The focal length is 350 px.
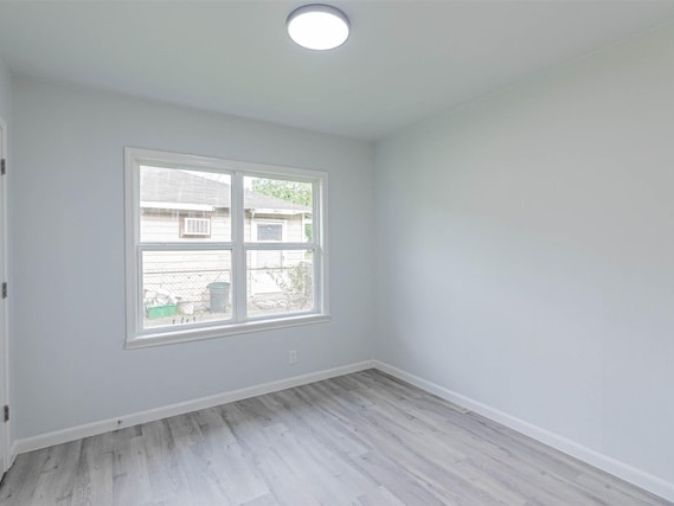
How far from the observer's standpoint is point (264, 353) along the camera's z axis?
11.0 feet

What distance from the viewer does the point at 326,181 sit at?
12.2ft

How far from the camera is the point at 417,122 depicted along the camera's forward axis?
11.4 feet

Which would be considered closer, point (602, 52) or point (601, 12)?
point (601, 12)

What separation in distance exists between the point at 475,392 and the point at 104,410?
295 centimetres

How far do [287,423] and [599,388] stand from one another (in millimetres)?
2161

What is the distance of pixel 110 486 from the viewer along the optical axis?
2.00 m

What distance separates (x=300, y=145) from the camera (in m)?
3.55

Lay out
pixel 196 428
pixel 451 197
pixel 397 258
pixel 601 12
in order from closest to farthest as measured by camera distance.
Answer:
pixel 601 12
pixel 196 428
pixel 451 197
pixel 397 258

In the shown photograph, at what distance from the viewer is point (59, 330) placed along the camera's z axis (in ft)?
7.98

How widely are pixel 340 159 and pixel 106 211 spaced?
2.29 metres

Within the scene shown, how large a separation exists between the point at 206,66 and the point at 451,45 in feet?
5.13

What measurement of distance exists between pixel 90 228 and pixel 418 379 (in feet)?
10.4

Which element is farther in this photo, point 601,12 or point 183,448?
point 183,448

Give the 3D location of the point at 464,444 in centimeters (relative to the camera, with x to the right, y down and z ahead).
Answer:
(90, 135, 252)

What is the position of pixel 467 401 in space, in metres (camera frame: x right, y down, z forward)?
(1.11, 1.27, 3.07)

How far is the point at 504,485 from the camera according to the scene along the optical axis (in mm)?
2106

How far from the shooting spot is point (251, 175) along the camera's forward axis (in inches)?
132

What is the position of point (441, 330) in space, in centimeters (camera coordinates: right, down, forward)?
(96, 71, 331)

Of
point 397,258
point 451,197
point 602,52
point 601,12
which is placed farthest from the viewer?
point 397,258

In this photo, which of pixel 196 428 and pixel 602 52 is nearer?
pixel 602 52

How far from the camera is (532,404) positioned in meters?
2.63

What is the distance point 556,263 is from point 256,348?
8.35 ft
